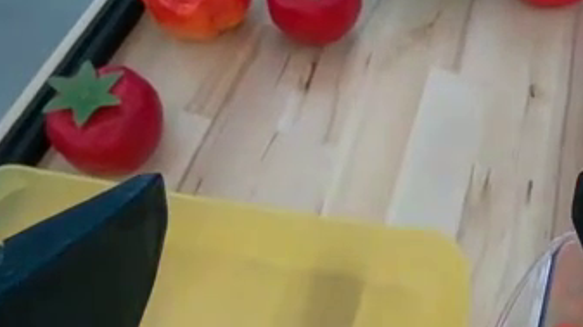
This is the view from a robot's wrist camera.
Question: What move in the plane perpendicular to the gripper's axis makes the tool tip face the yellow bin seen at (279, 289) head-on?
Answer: Along its own axes, the gripper should go toward the yellow bin seen at (279, 289) by 3.3 cm to the left and 15.4 cm down.

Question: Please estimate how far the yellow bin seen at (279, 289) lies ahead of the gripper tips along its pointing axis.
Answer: The remaining forward travel before the fingers are even with the yellow bin seen at (279, 289) is 16.9 cm.

